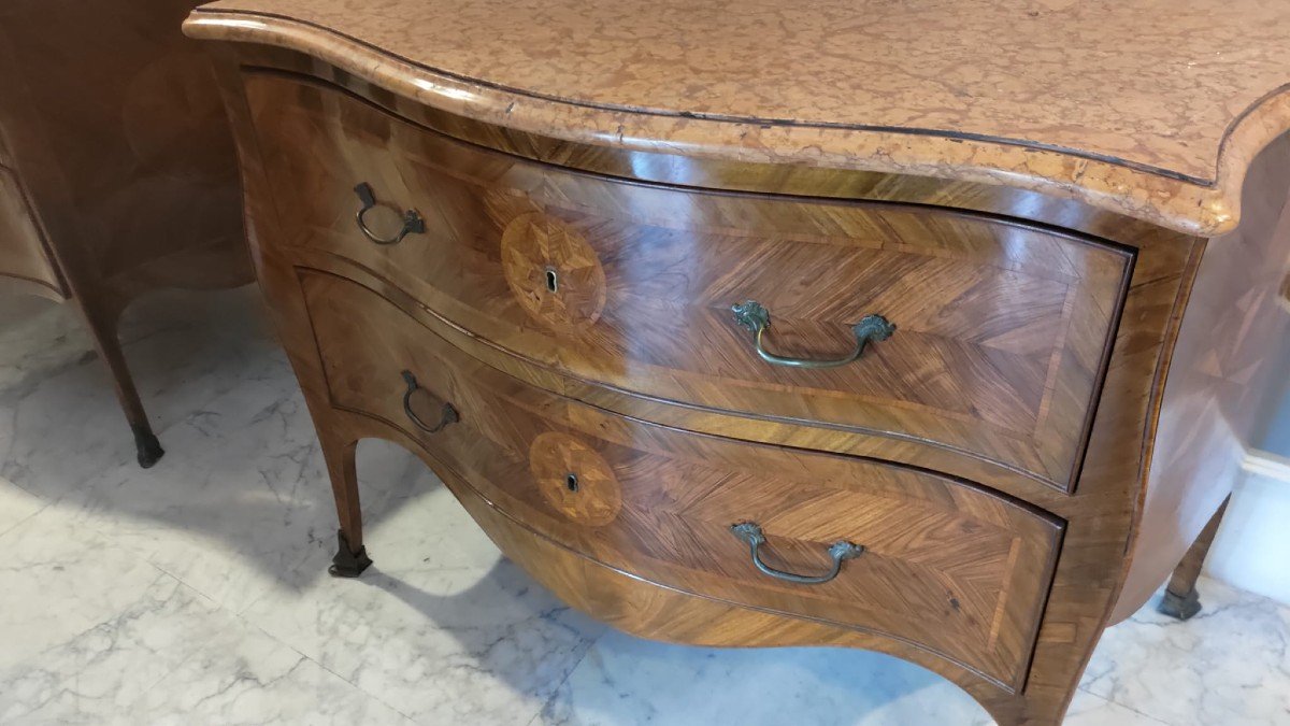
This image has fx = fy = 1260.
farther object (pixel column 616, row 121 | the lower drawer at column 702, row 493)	The lower drawer at column 702, row 493.
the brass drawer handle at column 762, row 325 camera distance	122 cm.
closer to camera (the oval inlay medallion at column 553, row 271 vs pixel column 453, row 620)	The oval inlay medallion at column 553, row 271.
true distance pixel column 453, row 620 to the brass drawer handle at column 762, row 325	97 cm.
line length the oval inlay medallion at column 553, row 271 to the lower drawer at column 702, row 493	30 cm.
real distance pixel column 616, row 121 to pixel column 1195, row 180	48 cm.
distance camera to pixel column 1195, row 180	97 cm.
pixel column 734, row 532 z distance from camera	140 cm.
